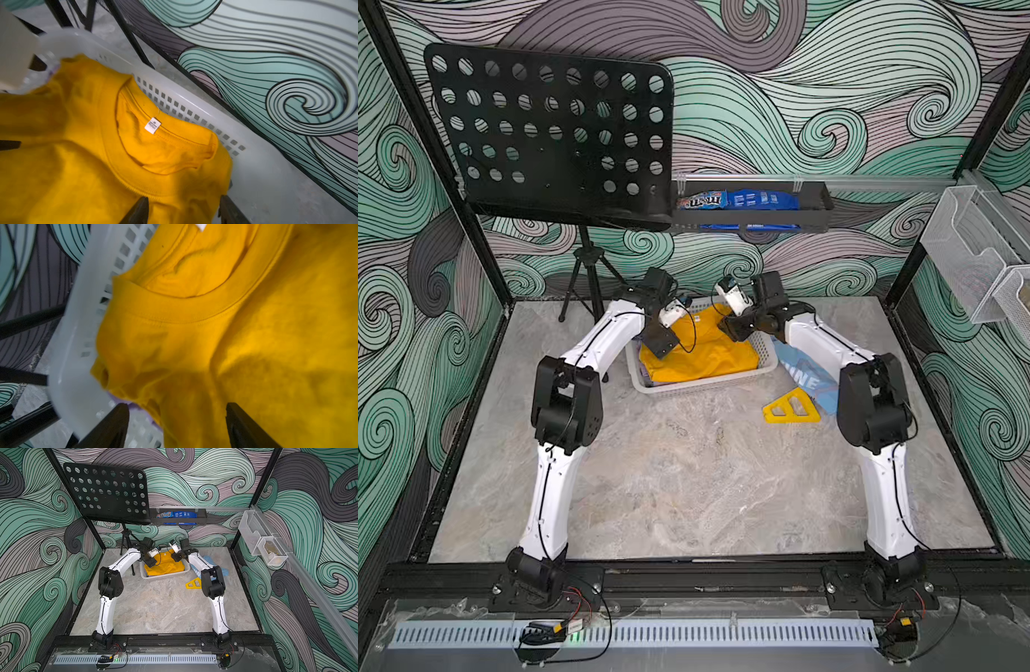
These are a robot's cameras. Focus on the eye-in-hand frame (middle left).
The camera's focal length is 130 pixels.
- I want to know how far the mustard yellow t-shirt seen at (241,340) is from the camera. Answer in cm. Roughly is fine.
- roughly 11 cm
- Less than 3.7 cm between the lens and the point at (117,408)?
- no
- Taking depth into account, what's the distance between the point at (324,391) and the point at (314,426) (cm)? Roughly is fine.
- roughly 2 cm
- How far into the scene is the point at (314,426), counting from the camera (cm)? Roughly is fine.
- roughly 8 cm
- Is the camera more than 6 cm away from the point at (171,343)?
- yes
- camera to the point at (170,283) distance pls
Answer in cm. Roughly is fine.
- roughly 10 cm
